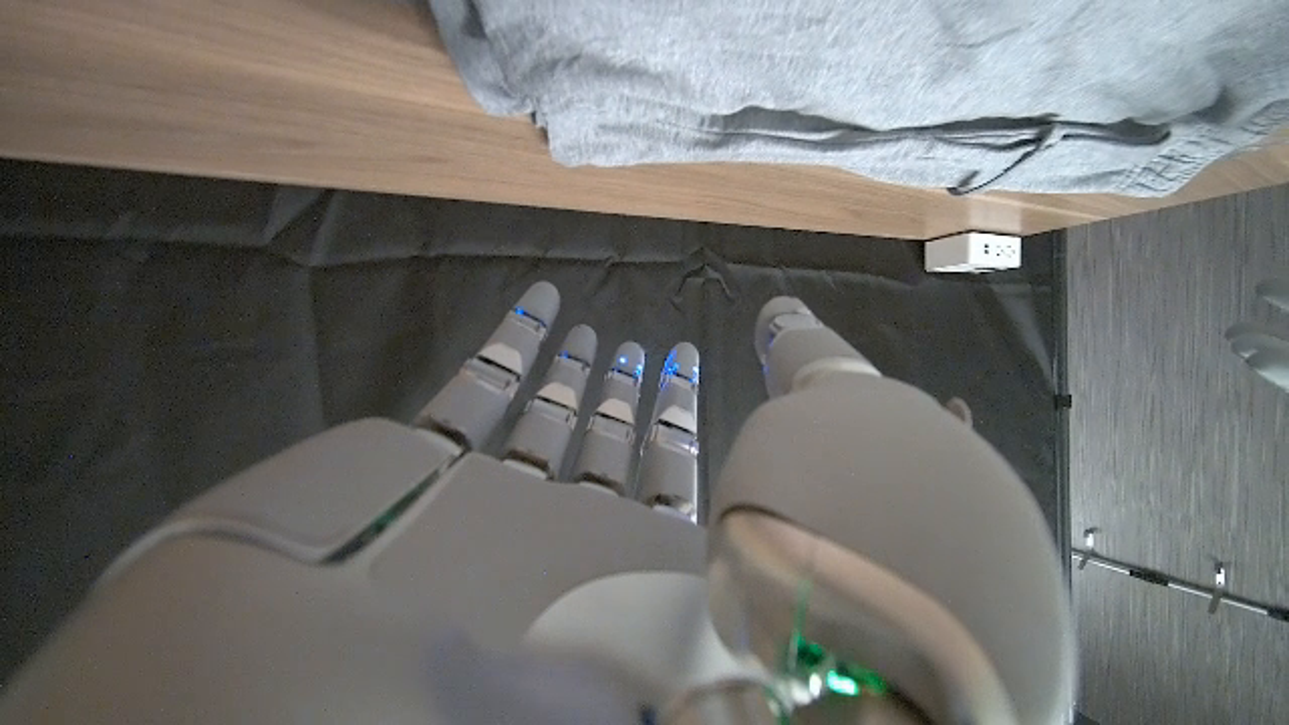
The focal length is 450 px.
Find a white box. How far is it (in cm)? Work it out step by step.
Position in the image: (983, 248)
Endpoints: (923, 252), (1020, 252)
Size in pixels = 1020 - 923 = 97 px
Physical size ≈ 15.9 cm
Distance = focal length × physical size / size in pixels = 450 × 15.9 / 97 = 73.8 cm
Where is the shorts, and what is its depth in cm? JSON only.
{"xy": [844, 81], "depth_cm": 21.6}
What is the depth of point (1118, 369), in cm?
150.1
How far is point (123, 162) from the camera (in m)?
0.313
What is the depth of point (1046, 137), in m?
0.267
